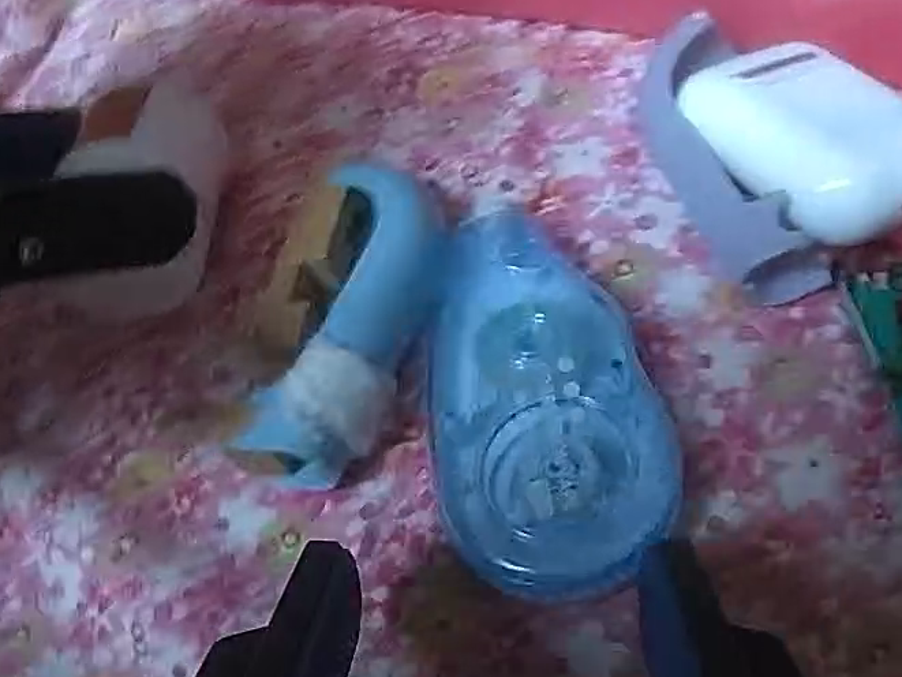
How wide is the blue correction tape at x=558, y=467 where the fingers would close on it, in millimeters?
37 mm
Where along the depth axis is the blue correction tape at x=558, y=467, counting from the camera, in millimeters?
130 mm
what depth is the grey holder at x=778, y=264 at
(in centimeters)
14.5 cm
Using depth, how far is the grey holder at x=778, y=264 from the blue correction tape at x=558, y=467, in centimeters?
5.5 cm
